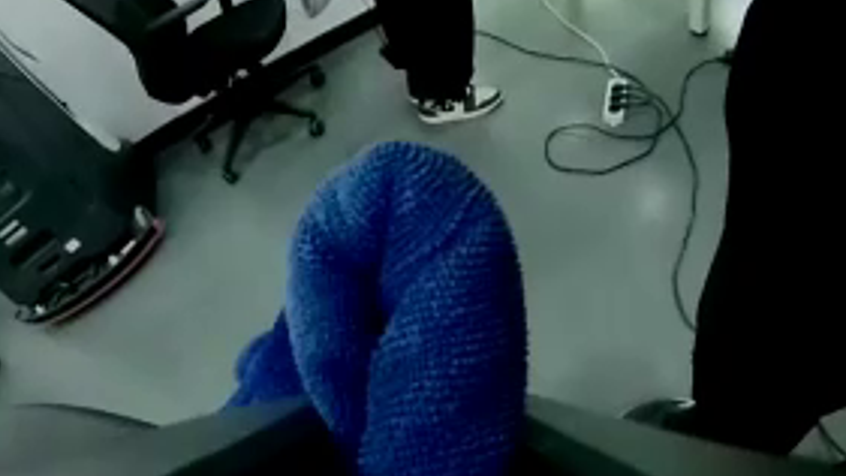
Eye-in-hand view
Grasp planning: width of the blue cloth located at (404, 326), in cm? Close to 5.5 centimetres.
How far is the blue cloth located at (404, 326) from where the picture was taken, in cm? Depth: 8.7 centimetres.
